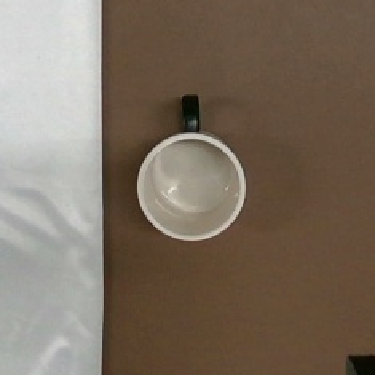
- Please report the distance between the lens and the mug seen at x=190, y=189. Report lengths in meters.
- 0.627 m
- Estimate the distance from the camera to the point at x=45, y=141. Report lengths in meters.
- 0.624 m
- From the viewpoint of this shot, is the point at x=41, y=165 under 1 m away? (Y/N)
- Y
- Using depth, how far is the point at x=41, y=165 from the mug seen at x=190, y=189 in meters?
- 0.152 m
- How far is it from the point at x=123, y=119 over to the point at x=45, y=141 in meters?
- 0.082 m
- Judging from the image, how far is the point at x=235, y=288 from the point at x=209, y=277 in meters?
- 0.029 m
